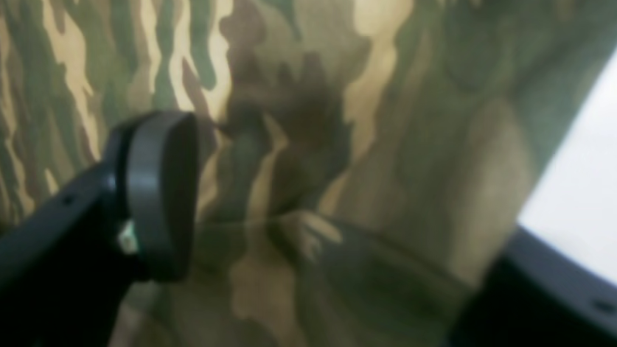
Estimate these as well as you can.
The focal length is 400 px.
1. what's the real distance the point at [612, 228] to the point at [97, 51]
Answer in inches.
7 inches
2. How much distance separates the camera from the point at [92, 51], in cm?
15 centimetres
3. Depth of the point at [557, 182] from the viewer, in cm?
10 centimetres
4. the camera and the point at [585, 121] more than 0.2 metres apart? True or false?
False
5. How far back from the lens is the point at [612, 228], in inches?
4 inches
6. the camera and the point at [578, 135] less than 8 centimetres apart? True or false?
False
